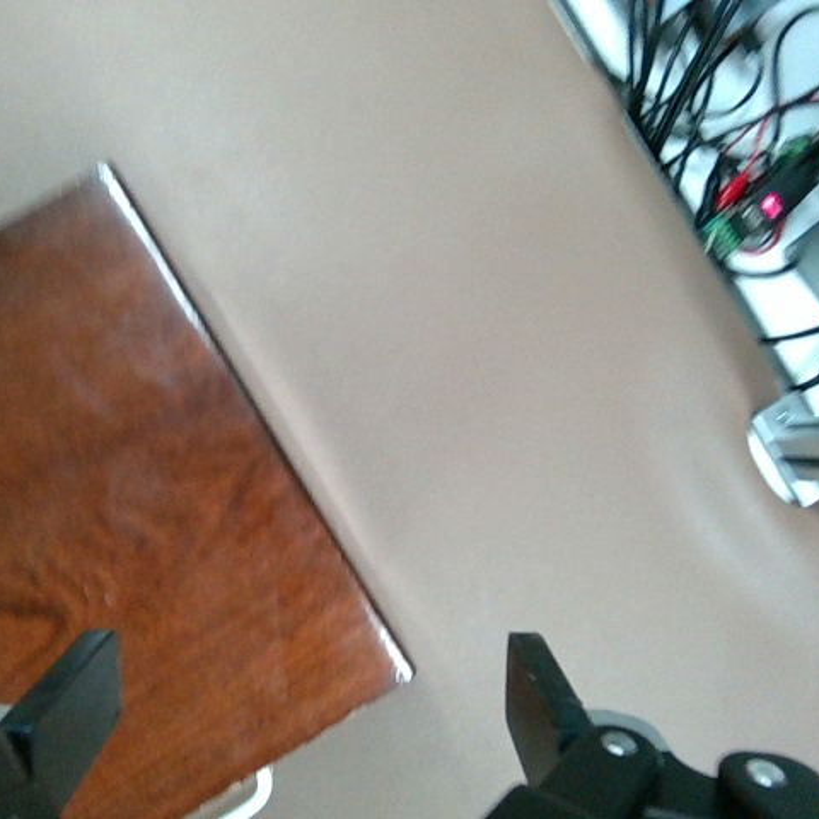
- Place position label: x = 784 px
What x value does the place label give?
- 784 px
- How much do the fingers need to go left or right to get in line with the point at (60, 512), in millimetres? Answer in JSON. Count right as positive.
- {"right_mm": -112}
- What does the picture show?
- A glossy reddish-brown wooden panel lies on a beige surface, with black gripper parts along the bottom and a tangle of wires at the top right.
- Measure how far the point at (60, 512) sits above or below the gripper's centerline in the wrist view. In millimetres, please. Answer in JSON. Count up as positive.
- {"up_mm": 12}
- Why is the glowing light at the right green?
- The glowing light isn't green; it is pinkish-red.
- Is the gripper going to be short of the point at (60, 512) even after moving 63 mm in the direction it points? Answer in JSON.
- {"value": true}
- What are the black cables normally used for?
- They normally carry power or signals between electronic devices.
